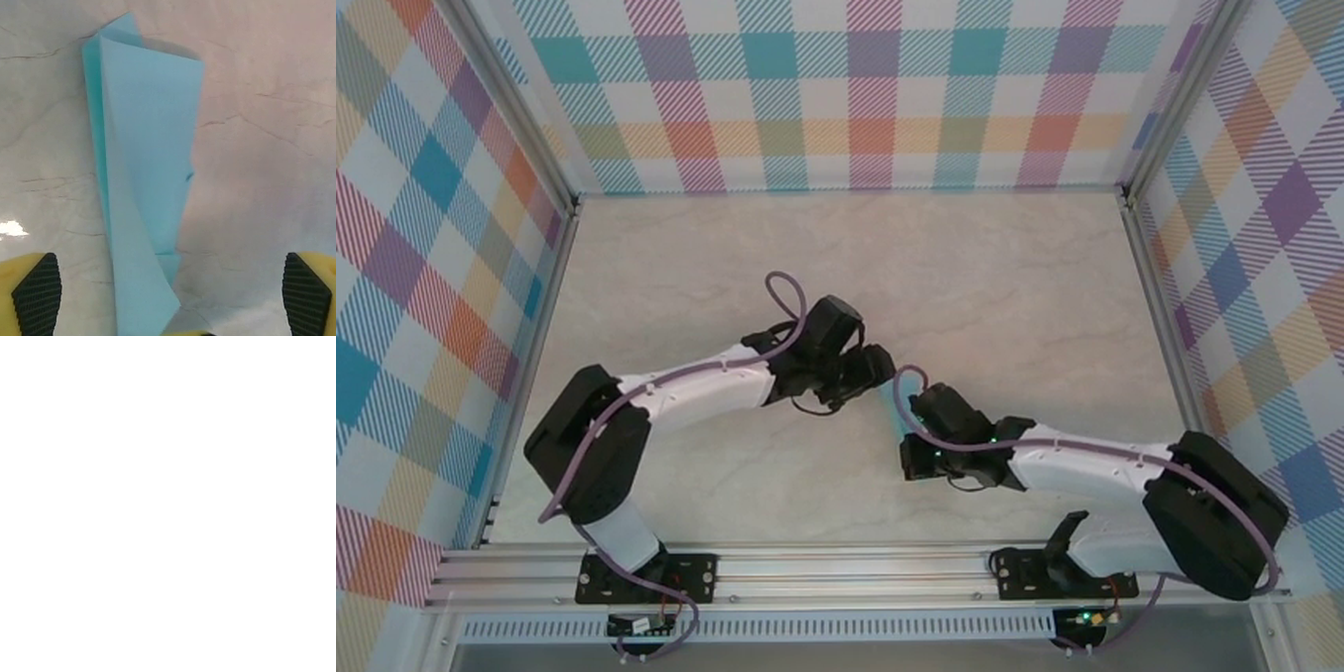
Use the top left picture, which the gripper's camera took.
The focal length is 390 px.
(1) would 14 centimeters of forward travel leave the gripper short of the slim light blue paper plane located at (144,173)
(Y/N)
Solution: N
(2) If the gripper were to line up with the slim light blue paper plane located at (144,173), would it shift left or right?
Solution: Left.
